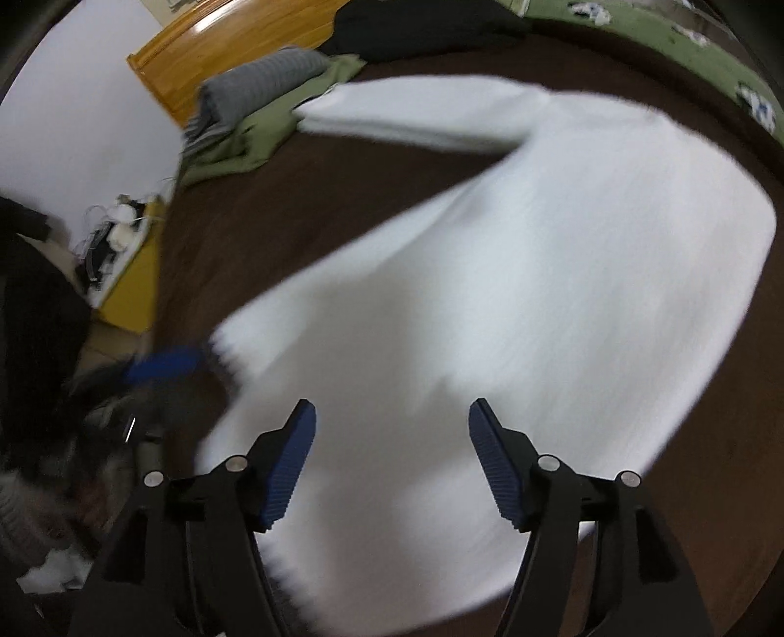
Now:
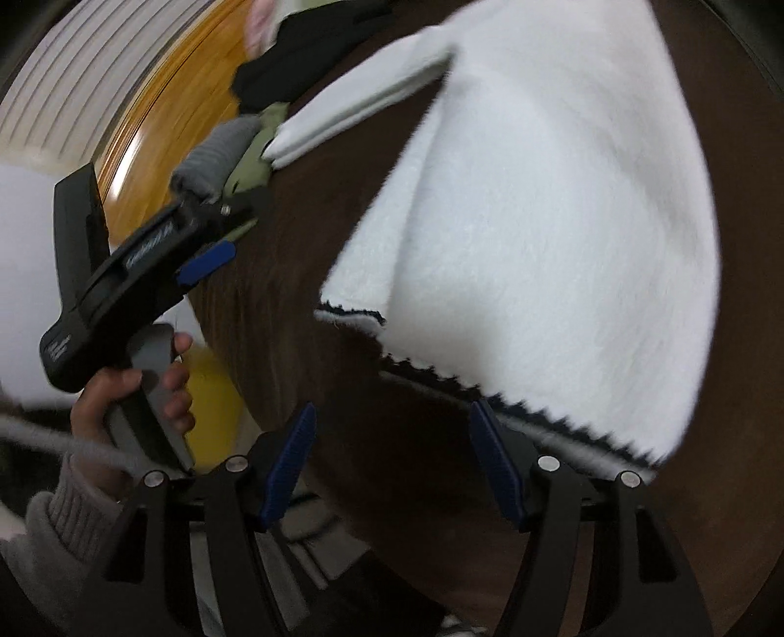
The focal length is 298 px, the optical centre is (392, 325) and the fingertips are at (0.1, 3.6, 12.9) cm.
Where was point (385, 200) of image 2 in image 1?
[327, 268]
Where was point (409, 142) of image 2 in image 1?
[402, 214]
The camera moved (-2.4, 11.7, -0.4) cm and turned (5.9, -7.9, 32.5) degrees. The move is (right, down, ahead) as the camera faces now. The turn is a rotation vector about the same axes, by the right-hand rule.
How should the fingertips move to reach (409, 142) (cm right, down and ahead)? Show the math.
Same point in image 1: (402, 214)
Lens distortion: too large to triangulate
Depth by eye ≈ 26.0 cm
Right of the camera ≈ 1.7 cm
Down from the camera ≈ -18.4 cm
Offset = (right, down, depth) - fingertips = (1.7, -18.4, 26.0) - (0.1, 3.6, 12.9) = (1.6, -22.0, 13.1) cm
Is that point where the fingertips would close? no
